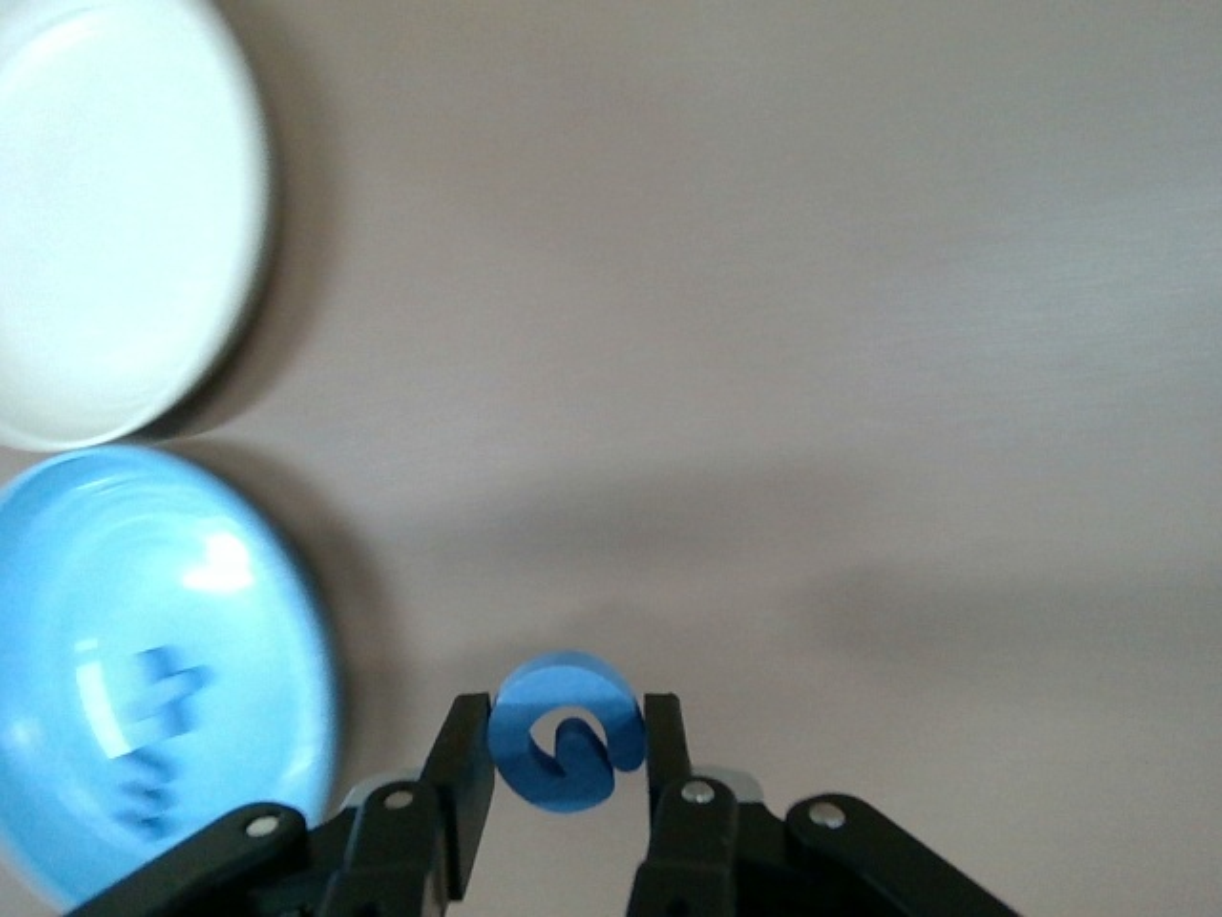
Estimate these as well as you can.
the blue letter measured width (centimetres):
3.0
the blue letter distance from viewpoint (centimetres):
14.5
line length the blue letter @ (566, 736) to the cream plate @ (115, 213) (centimetres):
30.0
